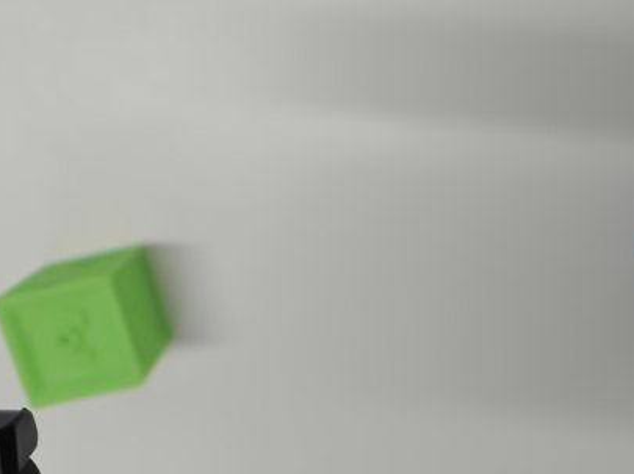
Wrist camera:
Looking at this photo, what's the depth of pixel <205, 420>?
434 mm

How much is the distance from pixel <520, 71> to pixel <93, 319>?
231 mm

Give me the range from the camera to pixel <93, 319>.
370 mm

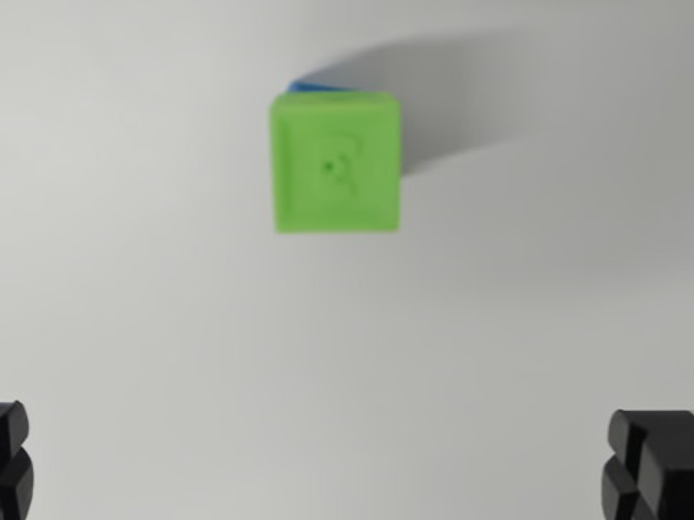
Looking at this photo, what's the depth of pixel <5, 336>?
443 mm

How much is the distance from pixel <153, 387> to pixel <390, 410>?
148 mm

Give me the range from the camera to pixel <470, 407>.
460 mm

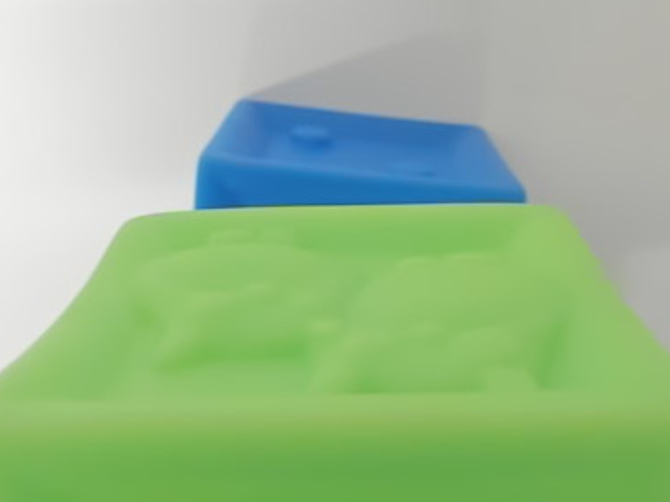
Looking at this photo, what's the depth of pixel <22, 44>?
190 mm

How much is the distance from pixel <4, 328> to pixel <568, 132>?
133 mm

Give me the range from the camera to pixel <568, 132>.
192 mm

